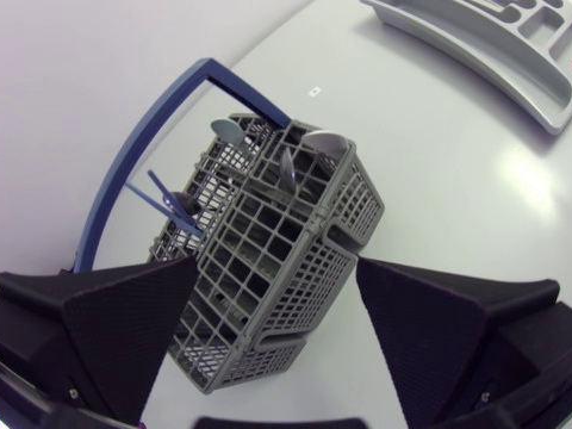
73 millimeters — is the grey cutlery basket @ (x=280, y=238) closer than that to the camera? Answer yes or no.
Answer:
no
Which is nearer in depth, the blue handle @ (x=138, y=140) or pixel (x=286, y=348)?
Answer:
blue handle @ (x=138, y=140)
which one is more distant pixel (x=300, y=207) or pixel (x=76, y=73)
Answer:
pixel (x=76, y=73)
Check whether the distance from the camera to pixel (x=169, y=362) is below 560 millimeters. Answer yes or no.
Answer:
yes
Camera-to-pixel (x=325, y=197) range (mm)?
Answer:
168
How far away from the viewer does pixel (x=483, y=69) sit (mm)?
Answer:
214
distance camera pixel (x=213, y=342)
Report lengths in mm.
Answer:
183
